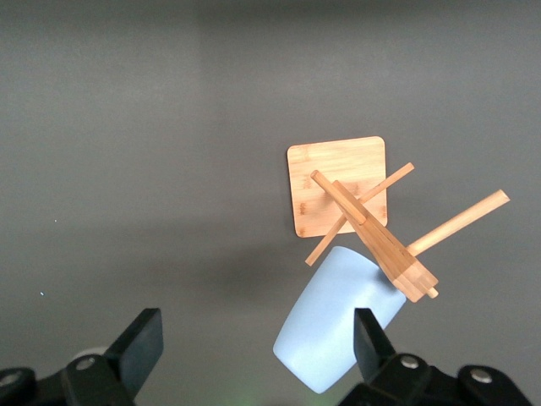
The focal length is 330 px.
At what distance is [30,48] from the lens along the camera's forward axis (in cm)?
51.6

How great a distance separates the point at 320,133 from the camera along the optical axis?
1.790 feet

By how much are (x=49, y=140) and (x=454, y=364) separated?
0.866 metres

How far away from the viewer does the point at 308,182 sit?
1.824ft

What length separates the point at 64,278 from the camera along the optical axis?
1.998ft

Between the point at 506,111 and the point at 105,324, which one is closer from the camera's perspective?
the point at 506,111

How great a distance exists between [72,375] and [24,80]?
1.977ft

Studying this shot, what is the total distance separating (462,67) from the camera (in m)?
0.521

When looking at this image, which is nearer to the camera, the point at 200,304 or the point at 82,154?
the point at 82,154

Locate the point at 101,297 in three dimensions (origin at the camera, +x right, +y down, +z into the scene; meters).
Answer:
(-0.326, 0.177, 0.618)

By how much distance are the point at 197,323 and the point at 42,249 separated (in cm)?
31.5

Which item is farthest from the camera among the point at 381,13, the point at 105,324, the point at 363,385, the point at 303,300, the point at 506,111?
the point at 105,324

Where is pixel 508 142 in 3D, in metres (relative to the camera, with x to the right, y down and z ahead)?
(0.399, -0.105, 0.549)

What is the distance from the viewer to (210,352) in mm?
647

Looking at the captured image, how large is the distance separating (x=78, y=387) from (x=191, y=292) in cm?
54.3

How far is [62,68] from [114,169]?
17.6cm

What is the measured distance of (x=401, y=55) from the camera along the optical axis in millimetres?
517

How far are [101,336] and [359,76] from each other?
67.7cm

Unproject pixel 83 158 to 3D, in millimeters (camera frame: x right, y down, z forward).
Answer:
(-325, -78, 556)

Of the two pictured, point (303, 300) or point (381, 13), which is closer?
point (303, 300)

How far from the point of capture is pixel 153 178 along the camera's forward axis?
0.564 m

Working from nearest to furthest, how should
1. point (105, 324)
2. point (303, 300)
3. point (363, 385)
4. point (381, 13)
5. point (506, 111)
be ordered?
point (363, 385) < point (303, 300) < point (381, 13) < point (506, 111) < point (105, 324)

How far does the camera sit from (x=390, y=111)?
53.7 centimetres
